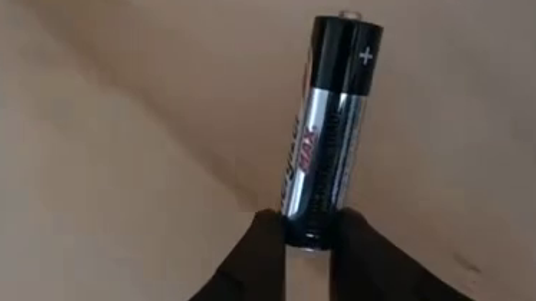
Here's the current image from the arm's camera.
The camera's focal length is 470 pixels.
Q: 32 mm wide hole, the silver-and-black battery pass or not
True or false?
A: True.
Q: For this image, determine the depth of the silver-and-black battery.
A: About 92 mm.
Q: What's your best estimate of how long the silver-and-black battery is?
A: About 49 mm.
